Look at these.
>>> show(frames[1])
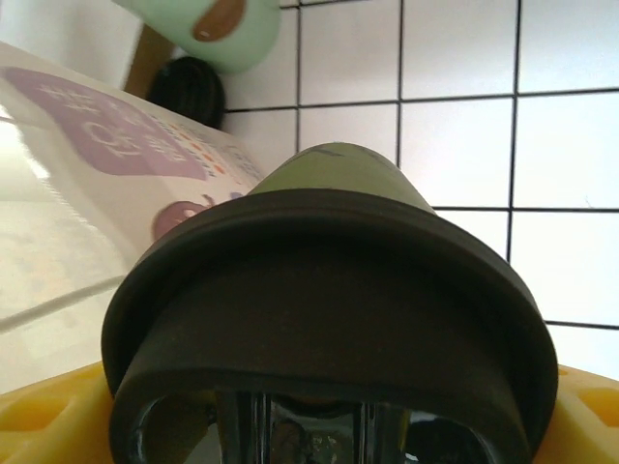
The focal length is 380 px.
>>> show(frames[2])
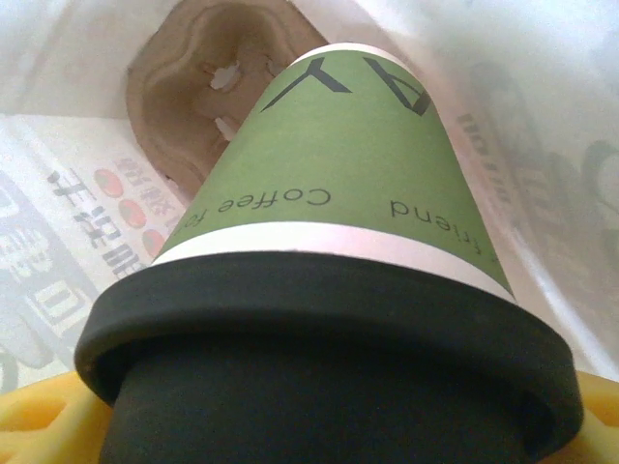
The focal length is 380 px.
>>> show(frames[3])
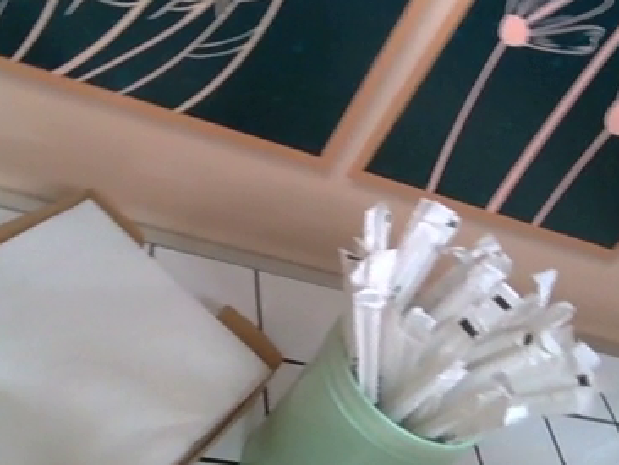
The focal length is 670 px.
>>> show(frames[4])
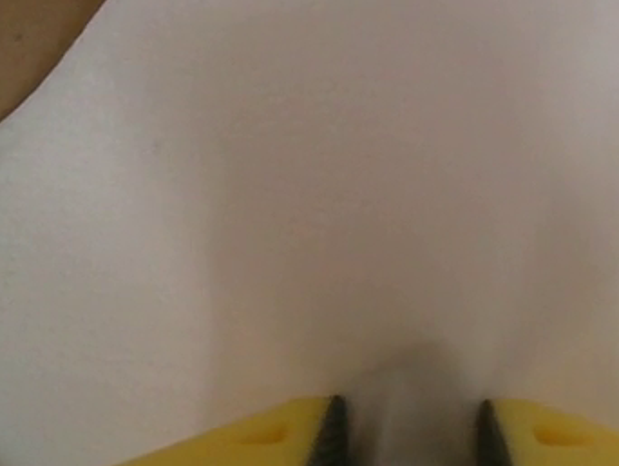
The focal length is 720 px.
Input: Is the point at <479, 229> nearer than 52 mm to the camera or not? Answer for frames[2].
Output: No.
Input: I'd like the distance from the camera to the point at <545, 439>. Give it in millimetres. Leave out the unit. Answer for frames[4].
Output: 79
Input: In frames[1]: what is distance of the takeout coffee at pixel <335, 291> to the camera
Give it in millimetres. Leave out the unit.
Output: 54
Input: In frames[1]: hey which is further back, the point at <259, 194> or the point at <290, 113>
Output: point at <290, 113>
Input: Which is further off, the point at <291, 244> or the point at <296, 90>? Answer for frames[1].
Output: point at <296, 90>
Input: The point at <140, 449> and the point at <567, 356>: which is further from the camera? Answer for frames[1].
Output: point at <567, 356>
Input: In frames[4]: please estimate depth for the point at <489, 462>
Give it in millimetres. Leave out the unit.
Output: 88
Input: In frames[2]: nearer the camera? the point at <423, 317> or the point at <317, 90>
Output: point at <423, 317>
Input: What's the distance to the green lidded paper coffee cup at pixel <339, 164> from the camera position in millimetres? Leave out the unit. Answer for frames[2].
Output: 65
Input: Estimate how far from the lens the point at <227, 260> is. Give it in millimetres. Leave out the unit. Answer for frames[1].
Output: 63
